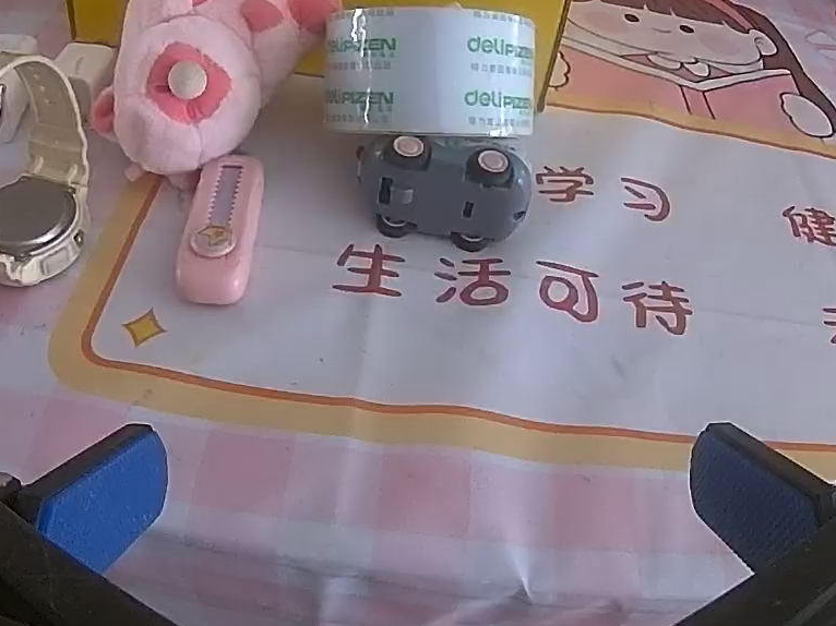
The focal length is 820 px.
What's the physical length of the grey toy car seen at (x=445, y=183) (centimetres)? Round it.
6 centimetres
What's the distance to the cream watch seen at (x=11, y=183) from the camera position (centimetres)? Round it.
28 centimetres
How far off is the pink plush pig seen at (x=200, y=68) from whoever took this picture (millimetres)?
282 millimetres
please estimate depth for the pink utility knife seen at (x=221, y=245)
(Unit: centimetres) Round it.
27 centimetres
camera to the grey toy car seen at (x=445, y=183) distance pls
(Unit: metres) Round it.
0.29 metres
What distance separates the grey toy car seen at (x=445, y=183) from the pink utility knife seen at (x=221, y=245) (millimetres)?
82 millimetres
